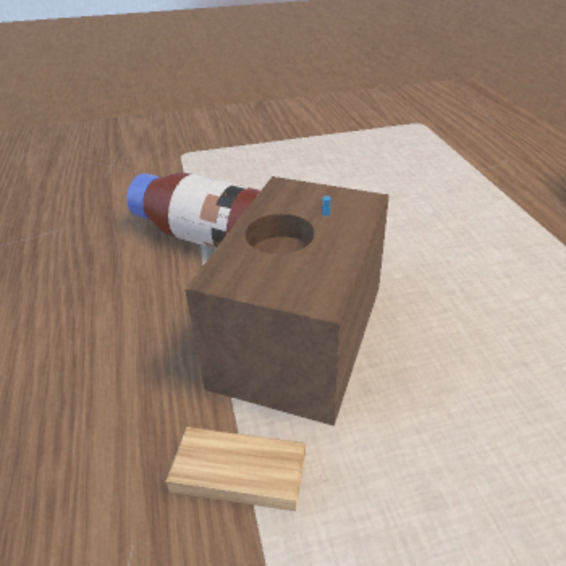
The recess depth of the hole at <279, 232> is 1.4 centimeters.
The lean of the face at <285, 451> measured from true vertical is 90 deg.
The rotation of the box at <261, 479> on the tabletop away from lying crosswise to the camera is 11 deg.
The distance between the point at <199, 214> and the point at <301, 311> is 14.0 centimeters.
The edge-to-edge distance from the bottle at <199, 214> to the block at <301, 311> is 1.3 centimeters.
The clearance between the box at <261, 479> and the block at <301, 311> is 1.8 centimeters.
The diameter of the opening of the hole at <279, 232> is 3.3 centimeters.
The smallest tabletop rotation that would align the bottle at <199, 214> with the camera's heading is 62 deg.
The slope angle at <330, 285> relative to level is 0 deg.
